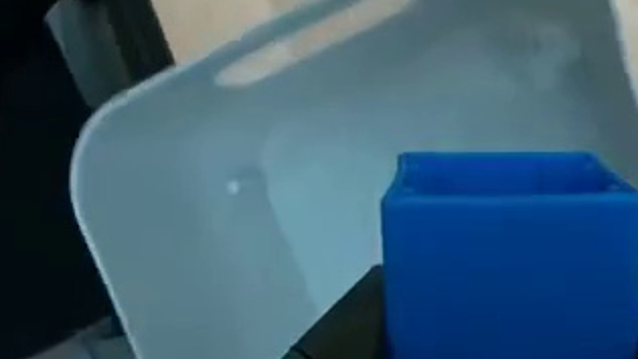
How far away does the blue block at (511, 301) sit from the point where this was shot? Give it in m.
Looks like 0.072 m.

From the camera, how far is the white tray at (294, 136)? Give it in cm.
Estimated at 23.9 cm.

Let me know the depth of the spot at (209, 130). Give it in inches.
Roughly 9.5 in.

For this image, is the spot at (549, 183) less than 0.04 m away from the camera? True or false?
false

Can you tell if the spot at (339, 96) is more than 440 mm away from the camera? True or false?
false

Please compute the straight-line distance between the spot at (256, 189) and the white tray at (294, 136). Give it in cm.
They're about 2.5 cm apart.

